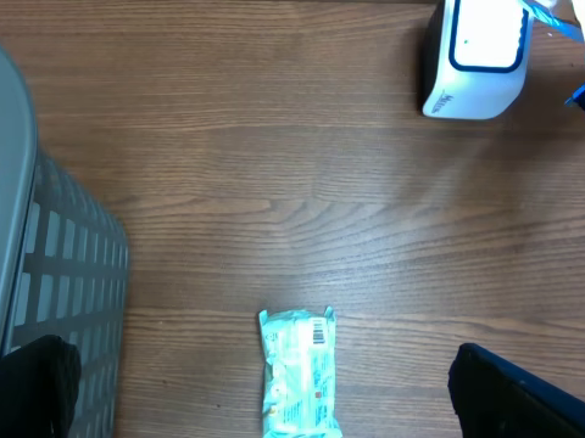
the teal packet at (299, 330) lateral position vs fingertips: 4 cm to the right
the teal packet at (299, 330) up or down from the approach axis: Down
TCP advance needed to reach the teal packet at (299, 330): 24 cm
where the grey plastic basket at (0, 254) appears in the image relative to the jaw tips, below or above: Above
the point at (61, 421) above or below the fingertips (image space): Below
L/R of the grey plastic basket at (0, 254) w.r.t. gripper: Left
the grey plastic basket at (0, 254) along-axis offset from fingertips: 6 cm
